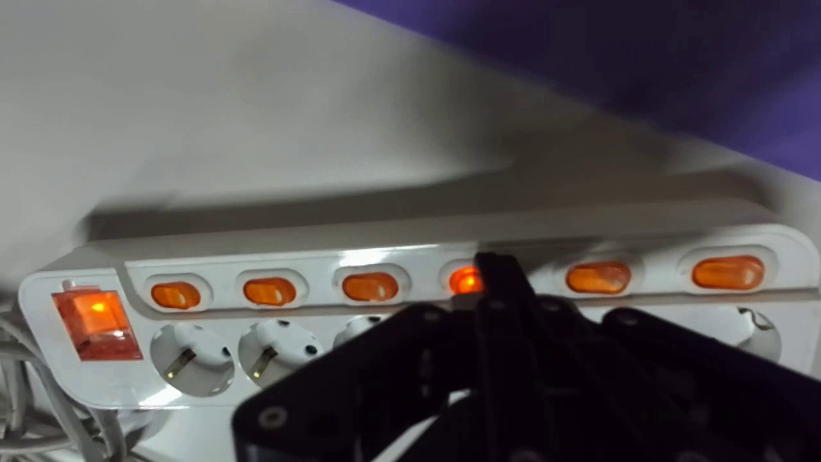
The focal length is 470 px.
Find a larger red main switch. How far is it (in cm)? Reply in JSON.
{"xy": [100, 325], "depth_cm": 20.6}
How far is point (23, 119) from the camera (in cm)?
21.4
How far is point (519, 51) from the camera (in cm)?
17.5
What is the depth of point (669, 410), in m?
0.080
